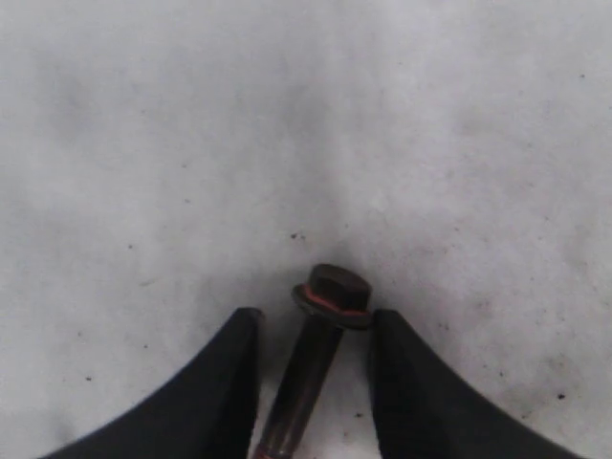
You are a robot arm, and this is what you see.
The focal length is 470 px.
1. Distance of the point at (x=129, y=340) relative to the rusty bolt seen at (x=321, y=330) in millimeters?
54 mm or so.
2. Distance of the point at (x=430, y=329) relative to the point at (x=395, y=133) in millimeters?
51 mm or so.
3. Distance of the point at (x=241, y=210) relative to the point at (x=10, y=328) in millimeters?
72 mm or so.
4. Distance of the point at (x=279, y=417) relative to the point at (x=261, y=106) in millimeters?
77 mm or so.
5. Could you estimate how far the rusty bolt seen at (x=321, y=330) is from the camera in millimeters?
113 mm or so.
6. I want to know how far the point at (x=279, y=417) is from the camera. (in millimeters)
Its depth is about 115 mm.
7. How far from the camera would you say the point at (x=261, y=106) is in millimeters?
Maybe 121 mm.
